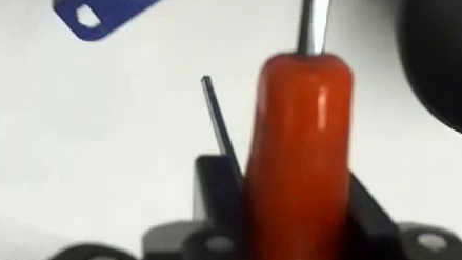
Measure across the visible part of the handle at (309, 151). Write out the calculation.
Actual size ≈ 1.7 cm
Endpoints: (250, 148), (348, 153)
Apparent size = √((348 − 250)² + (153 − 148)²) = 98 px
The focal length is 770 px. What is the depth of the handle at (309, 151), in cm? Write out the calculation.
Distance from the camera = focal length × actual size / apparent size = 770 × 1.7 / 98 = 13.4 cm
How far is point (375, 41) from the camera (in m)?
0.43
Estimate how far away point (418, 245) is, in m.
0.12
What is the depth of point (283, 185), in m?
0.14
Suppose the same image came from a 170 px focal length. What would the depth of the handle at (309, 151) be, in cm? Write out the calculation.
Distance from the camera = focal length × actual size / apparent size = 170 × 1.7 / 98 = 2.9 cm
